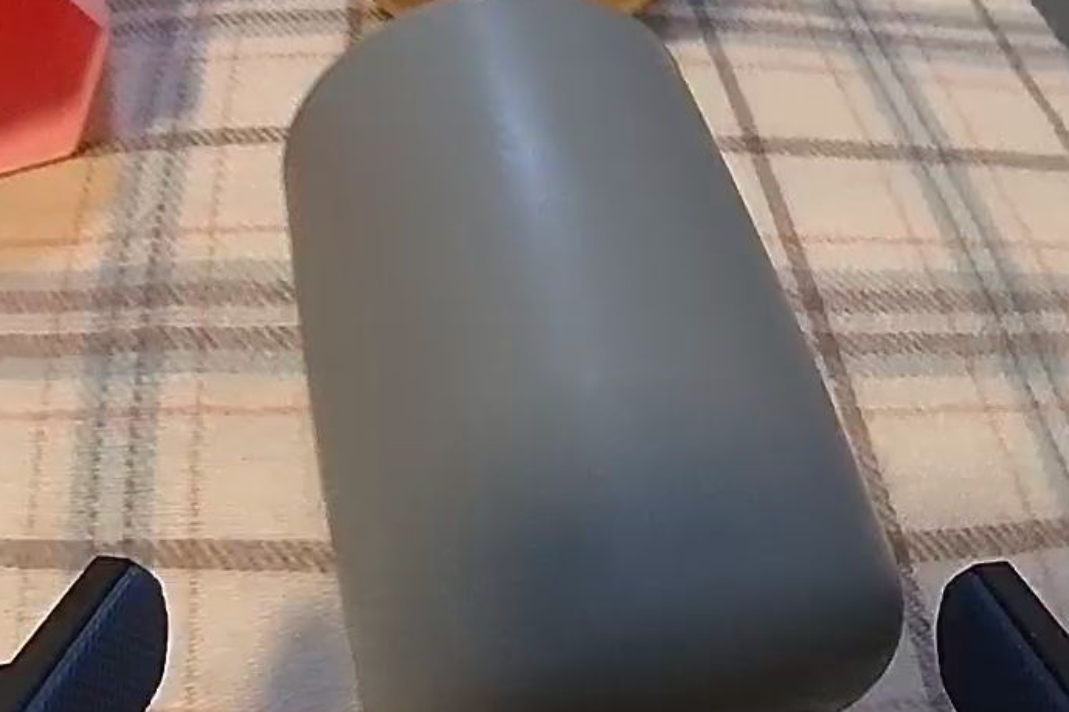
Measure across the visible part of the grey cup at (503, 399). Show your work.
Actual size ≈ 6.2 cm
Opposite edges: (314, 434), (807, 344)
Size in the image = sqrt((807 - 314)^2 + (434 - 344)^2) = 501 px
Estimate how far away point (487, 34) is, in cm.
12.9
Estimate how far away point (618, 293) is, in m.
0.106
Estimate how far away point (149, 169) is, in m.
0.203
